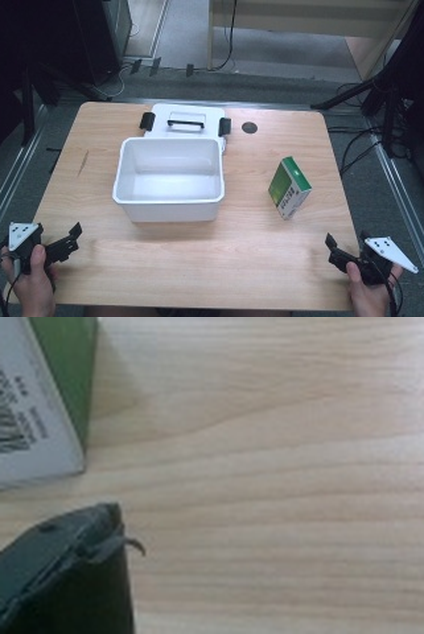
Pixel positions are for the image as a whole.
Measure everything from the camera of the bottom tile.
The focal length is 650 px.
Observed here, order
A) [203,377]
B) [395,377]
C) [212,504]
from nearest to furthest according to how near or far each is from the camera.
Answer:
[212,504]
[395,377]
[203,377]

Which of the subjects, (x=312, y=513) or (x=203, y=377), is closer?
(x=312, y=513)

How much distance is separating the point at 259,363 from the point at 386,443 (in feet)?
0.202

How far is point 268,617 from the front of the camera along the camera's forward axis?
146 mm

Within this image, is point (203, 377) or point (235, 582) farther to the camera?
point (203, 377)

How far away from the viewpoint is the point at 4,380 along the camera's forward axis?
0.588ft

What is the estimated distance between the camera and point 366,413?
0.192 m

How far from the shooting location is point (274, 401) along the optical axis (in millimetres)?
205

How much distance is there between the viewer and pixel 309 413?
0.197 metres

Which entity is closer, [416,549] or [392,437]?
[416,549]

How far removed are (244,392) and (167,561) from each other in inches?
2.75

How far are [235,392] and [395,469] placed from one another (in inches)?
2.52

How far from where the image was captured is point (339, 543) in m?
0.157

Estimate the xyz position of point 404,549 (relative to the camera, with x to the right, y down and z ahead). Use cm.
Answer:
(4.6, 1.8, 15.1)

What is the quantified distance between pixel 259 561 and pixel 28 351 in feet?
0.255

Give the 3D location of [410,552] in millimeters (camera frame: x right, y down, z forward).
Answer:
(48, 19, 150)

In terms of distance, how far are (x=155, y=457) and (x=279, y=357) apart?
59mm

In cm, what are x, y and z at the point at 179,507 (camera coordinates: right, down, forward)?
(-0.8, 0.9, 17.9)

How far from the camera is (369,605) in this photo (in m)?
0.141

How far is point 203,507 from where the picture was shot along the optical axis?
0.177m

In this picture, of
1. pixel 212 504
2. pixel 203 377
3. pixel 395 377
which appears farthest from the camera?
pixel 203 377

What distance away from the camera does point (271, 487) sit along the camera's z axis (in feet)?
0.581

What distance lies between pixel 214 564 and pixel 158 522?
0.023 m
